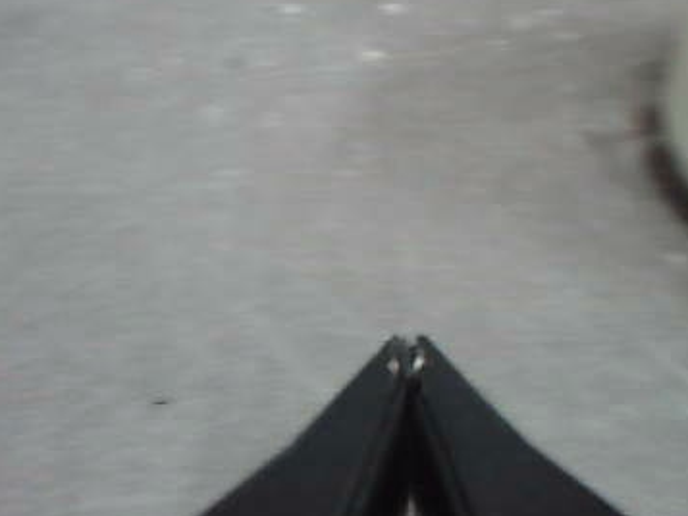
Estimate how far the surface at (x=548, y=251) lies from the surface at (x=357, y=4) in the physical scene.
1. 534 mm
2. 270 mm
2

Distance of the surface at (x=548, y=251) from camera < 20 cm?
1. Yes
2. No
2

